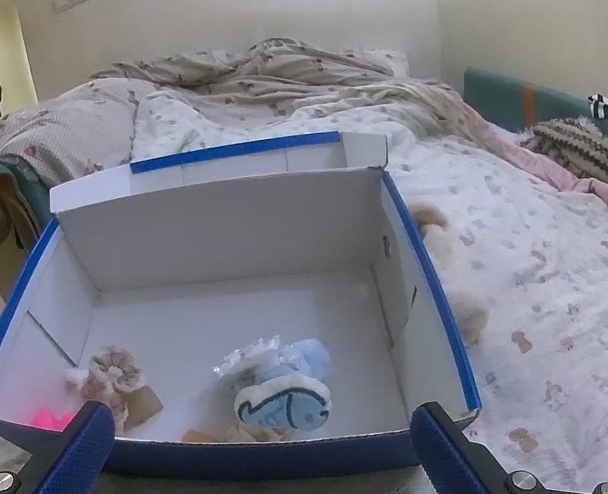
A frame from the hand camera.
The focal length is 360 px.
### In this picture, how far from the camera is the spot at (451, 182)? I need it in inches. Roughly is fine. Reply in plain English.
Roughly 28 inches.

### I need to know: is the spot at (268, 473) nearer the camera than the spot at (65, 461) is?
Nope

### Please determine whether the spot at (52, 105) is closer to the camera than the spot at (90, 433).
Nope

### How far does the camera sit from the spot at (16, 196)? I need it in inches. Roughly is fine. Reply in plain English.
About 19 inches from the camera.

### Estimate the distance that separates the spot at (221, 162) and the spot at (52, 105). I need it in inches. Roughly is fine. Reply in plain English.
They're about 25 inches apart.

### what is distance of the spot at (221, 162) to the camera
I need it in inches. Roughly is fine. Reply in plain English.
Close to 21 inches.

